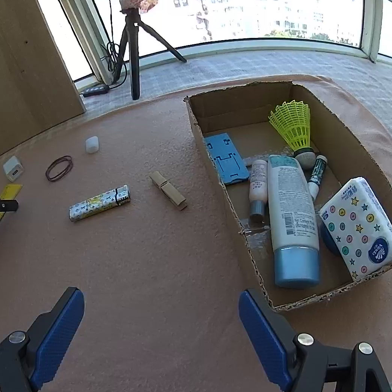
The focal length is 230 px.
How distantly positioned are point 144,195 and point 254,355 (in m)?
0.212

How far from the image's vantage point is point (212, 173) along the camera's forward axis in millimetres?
238

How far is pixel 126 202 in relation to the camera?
0.891 feet

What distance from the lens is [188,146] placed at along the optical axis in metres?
0.317

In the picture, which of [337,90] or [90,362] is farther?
[337,90]

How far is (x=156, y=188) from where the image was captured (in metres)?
0.280

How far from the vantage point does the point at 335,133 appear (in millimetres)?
245

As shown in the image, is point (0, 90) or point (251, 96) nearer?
point (251, 96)

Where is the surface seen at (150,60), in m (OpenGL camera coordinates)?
(-0.098, 0.349, -0.513)

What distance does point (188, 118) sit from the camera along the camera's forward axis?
355mm

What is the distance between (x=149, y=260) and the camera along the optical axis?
0.739ft

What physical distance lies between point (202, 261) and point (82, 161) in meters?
0.246

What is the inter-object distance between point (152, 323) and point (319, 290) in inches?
6.41

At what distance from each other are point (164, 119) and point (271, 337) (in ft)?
1.140

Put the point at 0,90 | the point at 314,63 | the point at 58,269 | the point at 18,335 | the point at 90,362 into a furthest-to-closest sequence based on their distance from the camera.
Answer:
the point at 314,63, the point at 0,90, the point at 58,269, the point at 90,362, the point at 18,335

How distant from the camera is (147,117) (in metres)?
0.372

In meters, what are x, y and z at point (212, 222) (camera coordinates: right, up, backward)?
(0.018, -0.027, -0.244)
